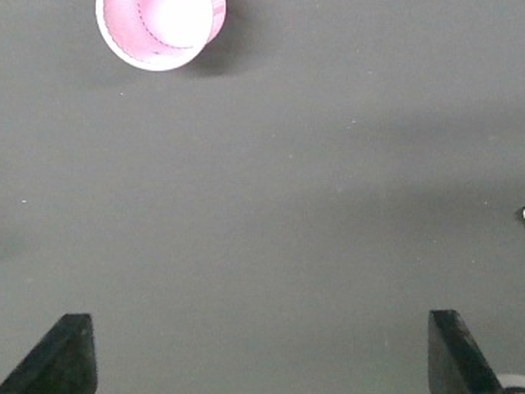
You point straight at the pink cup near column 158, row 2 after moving 4.7 in to the left and 5.9 in up.
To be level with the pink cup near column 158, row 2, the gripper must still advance 14.6 in.
